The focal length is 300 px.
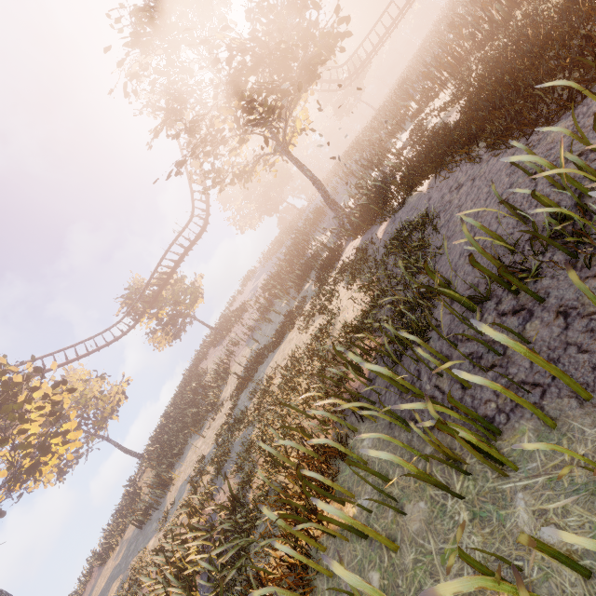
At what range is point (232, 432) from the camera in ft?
45.4

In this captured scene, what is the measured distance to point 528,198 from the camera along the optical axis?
15.1ft

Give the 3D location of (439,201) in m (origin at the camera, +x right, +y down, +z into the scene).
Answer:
(3.76, -2.57, 7.95)

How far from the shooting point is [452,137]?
930 centimetres

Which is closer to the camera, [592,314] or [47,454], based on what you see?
[592,314]

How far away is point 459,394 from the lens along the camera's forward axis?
357 cm

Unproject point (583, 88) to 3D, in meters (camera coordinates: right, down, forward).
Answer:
(3.78, -2.77, 3.94)

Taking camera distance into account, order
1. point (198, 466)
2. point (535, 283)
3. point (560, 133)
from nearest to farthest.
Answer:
point (535, 283) → point (560, 133) → point (198, 466)

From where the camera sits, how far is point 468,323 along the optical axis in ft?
13.6

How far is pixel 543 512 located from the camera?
2.21 m

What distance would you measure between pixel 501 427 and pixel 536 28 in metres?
11.7

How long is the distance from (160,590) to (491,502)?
9355mm

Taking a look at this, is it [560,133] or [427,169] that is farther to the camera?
[427,169]

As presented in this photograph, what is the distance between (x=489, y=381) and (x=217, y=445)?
14.4 m

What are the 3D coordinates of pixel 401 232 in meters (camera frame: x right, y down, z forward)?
(3.14, -1.99, 9.02)

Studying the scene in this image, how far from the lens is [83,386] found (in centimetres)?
2972

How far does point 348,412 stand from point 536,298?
12.2 ft

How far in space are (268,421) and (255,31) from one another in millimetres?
14152

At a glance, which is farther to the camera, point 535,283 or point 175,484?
point 175,484

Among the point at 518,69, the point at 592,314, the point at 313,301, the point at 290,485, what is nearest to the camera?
the point at 592,314

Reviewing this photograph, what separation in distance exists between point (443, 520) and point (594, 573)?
1200mm

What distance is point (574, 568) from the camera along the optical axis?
1800mm

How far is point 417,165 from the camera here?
36.0 feet
